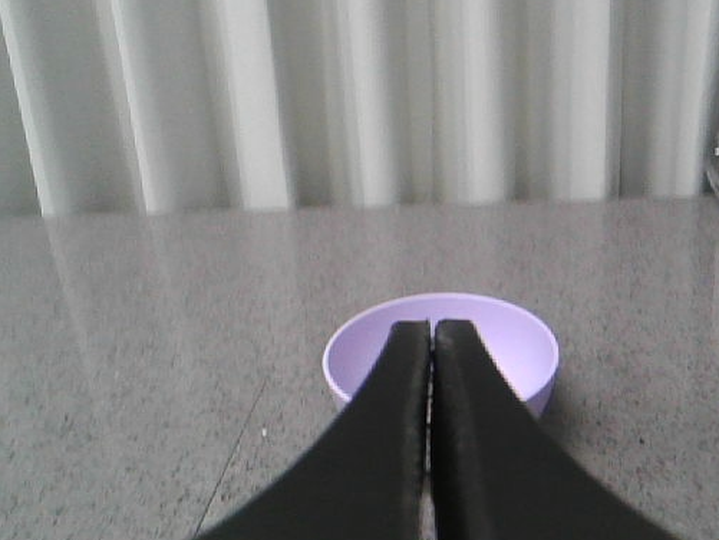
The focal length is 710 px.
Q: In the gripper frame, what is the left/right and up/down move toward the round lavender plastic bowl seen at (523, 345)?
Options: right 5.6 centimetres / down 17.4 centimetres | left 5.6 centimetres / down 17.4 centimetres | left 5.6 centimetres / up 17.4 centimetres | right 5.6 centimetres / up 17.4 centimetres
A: right 5.6 centimetres / down 17.4 centimetres
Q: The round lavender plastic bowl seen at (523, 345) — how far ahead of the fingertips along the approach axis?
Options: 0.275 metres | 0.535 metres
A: 0.275 metres
